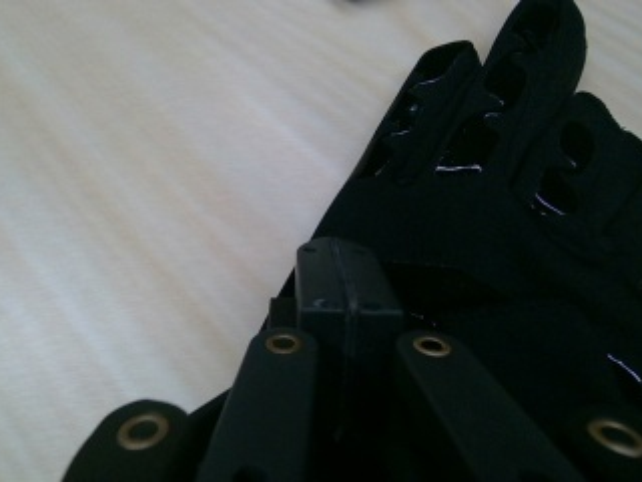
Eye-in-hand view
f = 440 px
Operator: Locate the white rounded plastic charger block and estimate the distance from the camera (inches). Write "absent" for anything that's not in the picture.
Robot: absent
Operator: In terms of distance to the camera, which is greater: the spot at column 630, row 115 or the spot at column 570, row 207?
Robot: the spot at column 630, row 115
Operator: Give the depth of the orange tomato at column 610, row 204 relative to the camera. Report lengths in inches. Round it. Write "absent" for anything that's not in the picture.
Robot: absent
